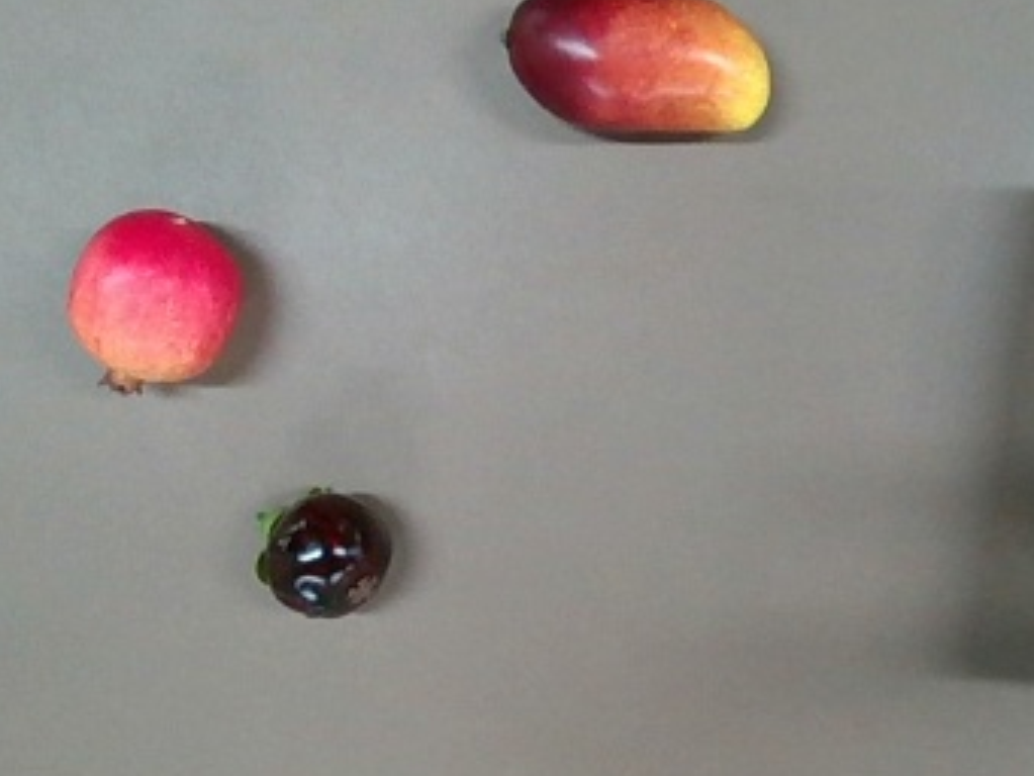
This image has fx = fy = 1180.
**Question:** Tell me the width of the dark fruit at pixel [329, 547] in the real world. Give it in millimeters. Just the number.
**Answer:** 60

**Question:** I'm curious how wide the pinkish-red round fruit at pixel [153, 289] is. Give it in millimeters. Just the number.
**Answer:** 74

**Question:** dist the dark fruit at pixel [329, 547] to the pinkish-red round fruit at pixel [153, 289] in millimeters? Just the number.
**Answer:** 140

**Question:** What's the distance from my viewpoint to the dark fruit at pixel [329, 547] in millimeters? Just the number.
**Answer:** 555

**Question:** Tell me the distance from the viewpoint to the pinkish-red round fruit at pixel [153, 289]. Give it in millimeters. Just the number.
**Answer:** 515

